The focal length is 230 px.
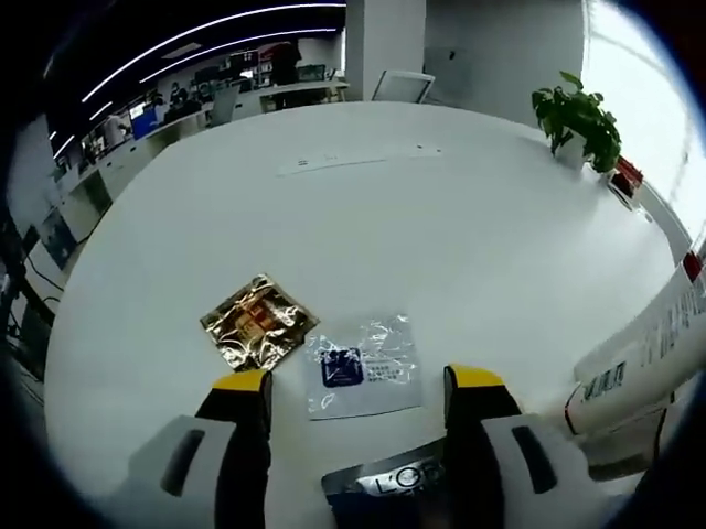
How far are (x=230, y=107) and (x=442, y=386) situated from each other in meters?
1.958

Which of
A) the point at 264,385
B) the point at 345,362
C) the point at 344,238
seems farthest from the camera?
the point at 344,238

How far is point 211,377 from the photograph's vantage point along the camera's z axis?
0.377ft

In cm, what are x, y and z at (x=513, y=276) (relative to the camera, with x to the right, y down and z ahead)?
(13.6, 1.1, 17.2)

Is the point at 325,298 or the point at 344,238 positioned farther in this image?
the point at 344,238

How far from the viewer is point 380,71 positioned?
1.884m

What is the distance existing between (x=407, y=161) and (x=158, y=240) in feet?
1.177

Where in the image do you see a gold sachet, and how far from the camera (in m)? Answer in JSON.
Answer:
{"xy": [256, 322], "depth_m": 0.144}

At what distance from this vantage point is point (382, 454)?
0.091 m

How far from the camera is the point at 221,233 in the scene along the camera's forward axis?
208 millimetres

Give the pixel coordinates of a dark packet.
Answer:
(381,485)

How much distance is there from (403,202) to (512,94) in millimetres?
2684

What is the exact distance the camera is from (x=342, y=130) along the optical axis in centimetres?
43.0

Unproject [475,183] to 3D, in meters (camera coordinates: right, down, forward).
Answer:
(0.164, -0.113, 0.284)

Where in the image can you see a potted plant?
[579, 116]

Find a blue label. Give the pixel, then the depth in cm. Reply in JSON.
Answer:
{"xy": [342, 368], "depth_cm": 12.6}

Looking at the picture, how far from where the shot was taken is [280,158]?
0.332 m

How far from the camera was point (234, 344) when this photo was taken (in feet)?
0.432

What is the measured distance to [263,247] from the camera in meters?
0.193

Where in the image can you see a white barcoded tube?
(650, 347)

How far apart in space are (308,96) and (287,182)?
3118mm

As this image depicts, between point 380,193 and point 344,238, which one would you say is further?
point 380,193
